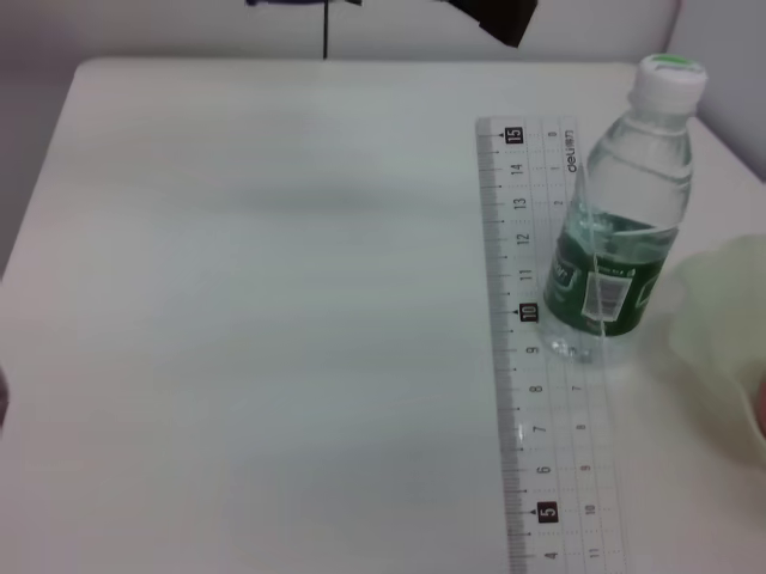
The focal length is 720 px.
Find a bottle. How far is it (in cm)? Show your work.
Position in the image: (634, 184)
Opposite edges: (582, 358), (671, 56)
Span in pixels = sqrt((671 - 582)**2 + (358 - 56)**2) = 315 px
Physical span ~ 17.7 cm
Depth = focal length * physical span / span in pixels = 720 * 17.7 / 315 = 40.5 cm
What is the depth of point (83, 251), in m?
0.486
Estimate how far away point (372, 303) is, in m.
0.472
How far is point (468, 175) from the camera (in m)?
0.609
